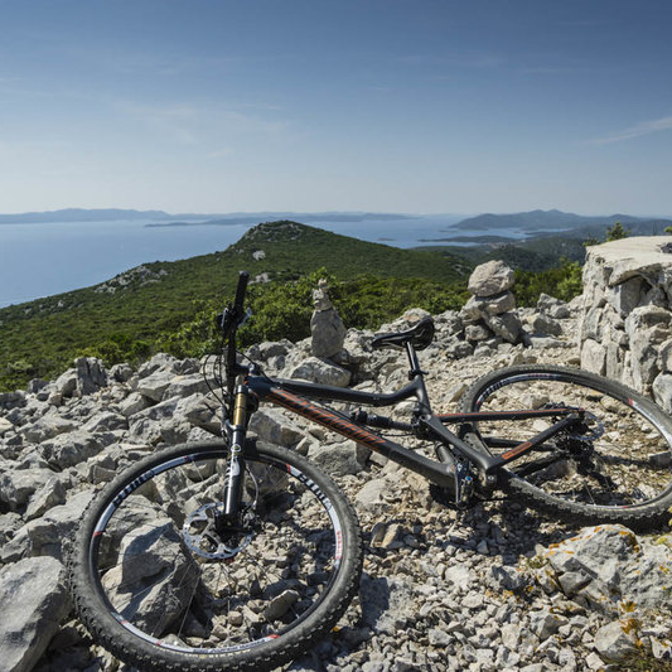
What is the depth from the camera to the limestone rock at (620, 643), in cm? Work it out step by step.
Edges: (594, 641), (641, 641)
Real size across the view ≈ 25.1 cm
Apparent size = 641 − 594 = 47 px
Focal length ≈ 480 px
Distance = focal length × real size ÷ apparent size = 480 × 25.1 ÷ 47 = 256.3 cm
